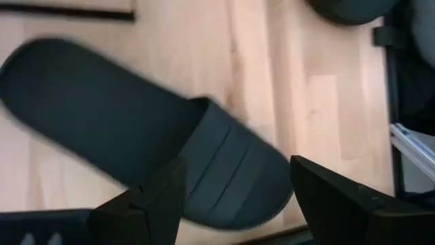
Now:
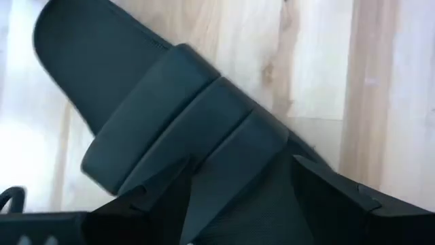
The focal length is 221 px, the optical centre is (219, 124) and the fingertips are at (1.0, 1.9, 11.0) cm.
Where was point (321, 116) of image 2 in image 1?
[264, 123]
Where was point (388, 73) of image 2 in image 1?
[289, 94]
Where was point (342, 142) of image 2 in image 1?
[277, 136]
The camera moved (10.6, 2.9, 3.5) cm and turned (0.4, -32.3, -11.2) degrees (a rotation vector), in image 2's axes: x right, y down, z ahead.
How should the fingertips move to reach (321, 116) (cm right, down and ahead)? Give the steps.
Match in image 1: (264, 123)
Lens distortion: small
Without the rotation = (264, 123) rotated by (-0.4, 32.3, 11.2) degrees = (429, 152)
Disparity in x = 429 − 321 = 108 px
Pixels from centre = 429 − 219 = 210 px
Depth = (focal length × move right − pixels from centre × move ahead) ÷ disparity = (221 × 10.6 − 210 × 3.5) ÷ 108 = (2342.6 − 735) ÷ 108 = 1607.6 ÷ 108 = 14.9 cm
Right of the camera = (x − centre x) × depth ÷ focal length = (321 − 219) × 14.9 ÷ 221 = 6.9 cm
Down from the camera = (y − centre y) × depth ÷ focal length = (116 − 124) × 14.9 ÷ 221 = -0.5 cm
Offset = (right, down, depth) − fingertips = (6.9, -0.5, 14.9) − (1.0, 1.9, 11.0) = (5.9, -2.4, 3.9) cm
Between the fingers? no
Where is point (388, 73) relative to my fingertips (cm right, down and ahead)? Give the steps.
Match in image 1: (289, 94)
Lens distortion: small
Without the rotation = (289, 94) rotated by (-0.4, 32.3, 11.2) degrees = (488, 119)
Disparity in x = 488 − 388 = 100 px
Pixels from centre = 488 − 219 = 269 px
Depth = (focal length × move right − pixels from centre × move ahead) ÷ disparity = (221 × 10.6 − 269 × 3.5) ÷ 100 = (2342.6 − 941.5) ÷ 100 = 1401.1 ÷ 100 = 14.0 cm
Right of the camera ≈ 10.9 cm
Down from the camera ≈ -3.3 cm
Offset = (right, down, depth) − fingertips = (10.9, -3.3, 14.0) − (1.0, 1.9, 11.0) = (9.9, -5.2, 3.0) cm
Between the fingers? no
